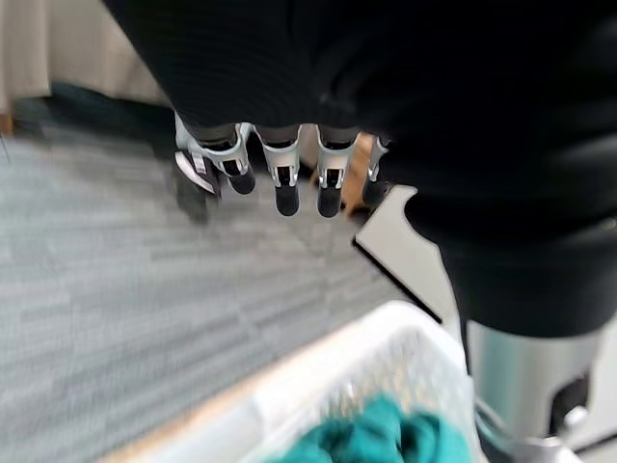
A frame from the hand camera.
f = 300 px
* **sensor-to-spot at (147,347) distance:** 0.741 meters
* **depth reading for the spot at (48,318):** 0.679 meters
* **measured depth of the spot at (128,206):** 1.004 meters
